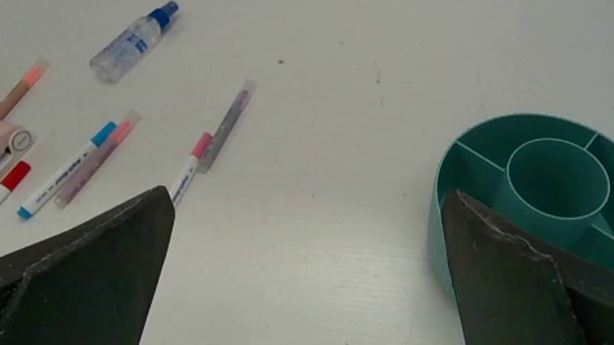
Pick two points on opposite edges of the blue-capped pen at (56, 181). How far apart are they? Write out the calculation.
Real size ≈ 12.3 cm
Edges: (21, 217), (115, 123)
Size in the image = sqrt((115 - 21)^2 + (217 - 123)^2) = 133 px
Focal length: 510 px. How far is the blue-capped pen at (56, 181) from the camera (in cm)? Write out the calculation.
Depth = focal length * real size / size in the image = 510 * 12.3 / 133 = 47.2 cm
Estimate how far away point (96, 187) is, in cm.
48.3
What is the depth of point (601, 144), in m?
0.365
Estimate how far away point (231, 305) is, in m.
0.405
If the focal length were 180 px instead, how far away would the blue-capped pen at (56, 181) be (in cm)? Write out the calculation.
Depth = focal length * real size / size in the image = 180 * 12.3 / 133 = 16.6 cm
